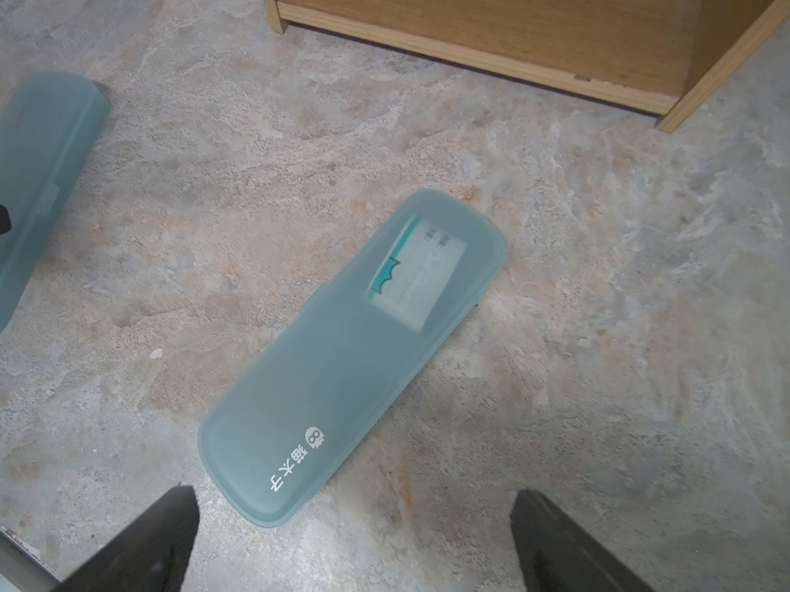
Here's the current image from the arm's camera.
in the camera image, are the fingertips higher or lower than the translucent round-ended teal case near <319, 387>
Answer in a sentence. In the camera image, the fingertips appear lower than the translucent round-ended teal case near <319, 387>.
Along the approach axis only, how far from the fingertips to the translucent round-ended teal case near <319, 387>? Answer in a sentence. The approach-axis offset between the TCP and the translucent round-ended teal case near <319, 387> is 9.0 centimeters.
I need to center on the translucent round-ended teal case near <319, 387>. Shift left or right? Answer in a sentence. With respect to the fingers, the translucent round-ended teal case near <319, 387> is located on the left.
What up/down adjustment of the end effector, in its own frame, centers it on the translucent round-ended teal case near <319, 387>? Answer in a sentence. The up/down move of the end effector in its own frame that lines it up with the translucent round-ended teal case near <319, 387> is 3.6 centimeters down.
